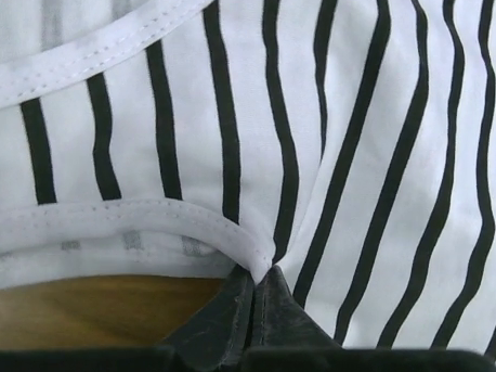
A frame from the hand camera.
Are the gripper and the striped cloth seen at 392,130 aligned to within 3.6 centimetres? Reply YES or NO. NO
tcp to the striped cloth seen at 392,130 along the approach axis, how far 4.3 centimetres
